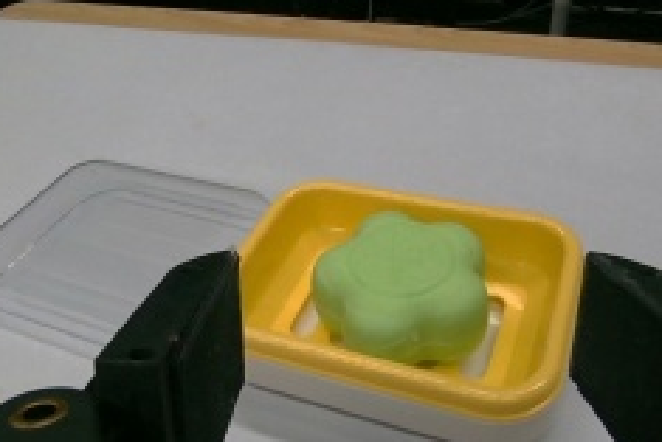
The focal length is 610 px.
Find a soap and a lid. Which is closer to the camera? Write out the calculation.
Soap: at (401, 282), depth ≈ 21.1 cm
Lid: at (114, 254), depth ≈ 30.7 cm
Depths: 21.1 < 30.7
Closer to the camera: soap
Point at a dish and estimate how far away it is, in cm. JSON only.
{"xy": [550, 285], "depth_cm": 23.7}
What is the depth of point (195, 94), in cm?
42.0
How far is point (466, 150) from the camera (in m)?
0.343
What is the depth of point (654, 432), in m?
0.080
